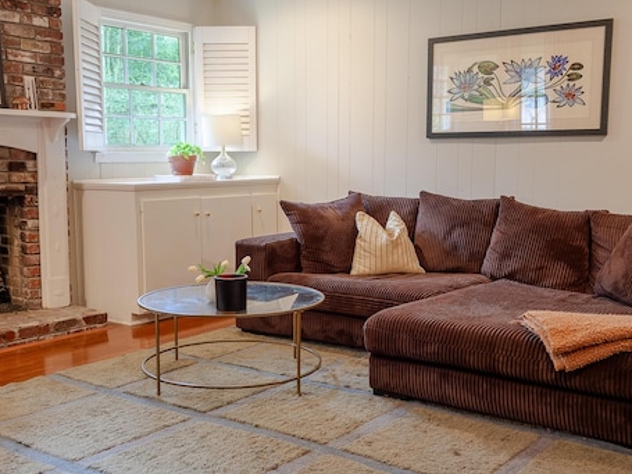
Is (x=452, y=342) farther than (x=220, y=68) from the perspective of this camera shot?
No

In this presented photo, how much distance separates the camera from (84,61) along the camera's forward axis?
4907 millimetres

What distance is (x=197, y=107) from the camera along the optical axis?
582 cm

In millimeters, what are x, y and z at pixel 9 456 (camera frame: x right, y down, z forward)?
(-1052, 752, 2578)

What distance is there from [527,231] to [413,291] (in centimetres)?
73

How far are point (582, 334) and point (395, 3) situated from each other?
3.09 m

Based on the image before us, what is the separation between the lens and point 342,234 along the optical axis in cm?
450

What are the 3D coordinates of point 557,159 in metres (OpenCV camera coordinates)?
(1.41, -0.45, 4.54)

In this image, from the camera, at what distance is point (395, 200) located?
4.74 meters

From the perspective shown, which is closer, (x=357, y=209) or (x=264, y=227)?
(x=357, y=209)

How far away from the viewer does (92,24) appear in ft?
16.3

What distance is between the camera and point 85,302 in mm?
5073

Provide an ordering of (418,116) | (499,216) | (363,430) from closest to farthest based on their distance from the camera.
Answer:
(363,430) < (499,216) < (418,116)

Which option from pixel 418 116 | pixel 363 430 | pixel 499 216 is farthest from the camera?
pixel 418 116

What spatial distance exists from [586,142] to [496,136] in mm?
538

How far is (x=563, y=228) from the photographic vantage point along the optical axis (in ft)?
13.1

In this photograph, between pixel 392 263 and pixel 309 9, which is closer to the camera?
pixel 392 263

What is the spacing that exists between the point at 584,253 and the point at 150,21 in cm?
338

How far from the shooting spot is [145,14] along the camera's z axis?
543 centimetres

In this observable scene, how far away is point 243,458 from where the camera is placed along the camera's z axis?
2578 mm

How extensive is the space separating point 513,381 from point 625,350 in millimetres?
433

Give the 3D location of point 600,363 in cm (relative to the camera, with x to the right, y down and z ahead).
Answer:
(98, 43, 265)

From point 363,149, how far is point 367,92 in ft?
1.27
